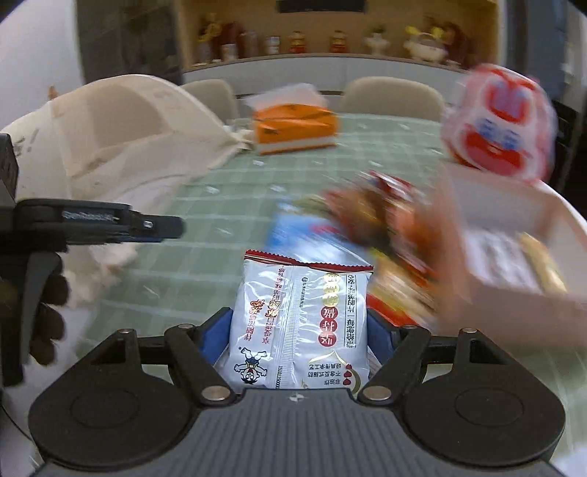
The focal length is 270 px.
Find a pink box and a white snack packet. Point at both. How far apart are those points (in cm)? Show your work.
Pink box: pixel (514, 293), depth ≈ 14.4 cm
White snack packet: pixel (299, 323), depth ≈ 11.6 cm
Offset in the image plane ≈ 15.0 cm
Depth offset = 14.4 - 11.6 = 2.8 cm
Total distance = √(offset in the image plane² + depth offset²) = √(15.0² + 2.8²) = 15.3 cm
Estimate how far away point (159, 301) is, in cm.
22.8
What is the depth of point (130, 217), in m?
0.156
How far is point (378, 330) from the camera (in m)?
0.104
